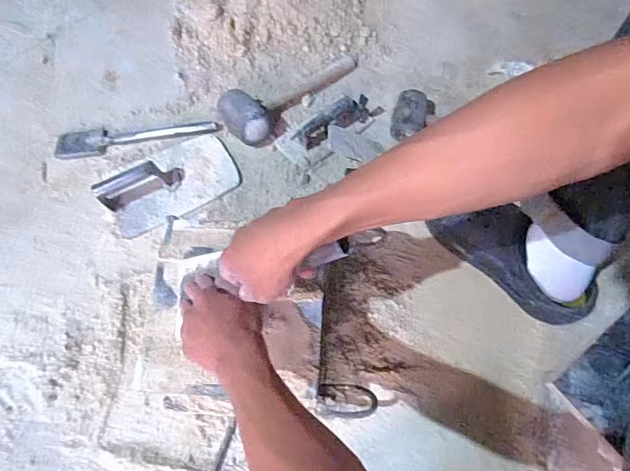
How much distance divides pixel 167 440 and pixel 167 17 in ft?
2.719

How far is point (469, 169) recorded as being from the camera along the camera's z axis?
10.74 inches

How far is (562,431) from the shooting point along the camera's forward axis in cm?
50.6

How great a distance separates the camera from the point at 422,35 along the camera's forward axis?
2.852 feet

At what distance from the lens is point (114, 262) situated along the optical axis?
707mm

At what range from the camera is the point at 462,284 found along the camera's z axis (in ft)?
2.123

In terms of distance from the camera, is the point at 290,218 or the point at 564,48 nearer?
the point at 290,218

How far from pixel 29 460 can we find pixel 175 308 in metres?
0.350

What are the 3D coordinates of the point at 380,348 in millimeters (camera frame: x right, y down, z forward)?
(97, 168, 613)

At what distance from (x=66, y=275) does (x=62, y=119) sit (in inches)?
12.91

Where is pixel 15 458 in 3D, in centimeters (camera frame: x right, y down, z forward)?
(-44.6, 33.3, 61.3)

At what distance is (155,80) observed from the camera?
84.4 cm

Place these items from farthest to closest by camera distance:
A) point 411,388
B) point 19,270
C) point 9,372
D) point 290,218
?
point 19,270
point 9,372
point 411,388
point 290,218

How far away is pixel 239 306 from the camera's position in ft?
1.431

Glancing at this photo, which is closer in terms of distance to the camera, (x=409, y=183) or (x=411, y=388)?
(x=409, y=183)

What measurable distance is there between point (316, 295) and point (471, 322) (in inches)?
10.18

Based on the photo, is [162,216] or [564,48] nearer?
[162,216]

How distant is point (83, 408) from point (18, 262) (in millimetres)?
293

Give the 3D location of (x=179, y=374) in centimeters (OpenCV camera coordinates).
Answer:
(-16.6, 17.0, 50.6)

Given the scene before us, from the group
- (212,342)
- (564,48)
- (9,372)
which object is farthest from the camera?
(564,48)

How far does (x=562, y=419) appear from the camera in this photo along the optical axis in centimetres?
50.7

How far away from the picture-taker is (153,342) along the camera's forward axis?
0.524 metres

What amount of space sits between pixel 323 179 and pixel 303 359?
1.152 ft
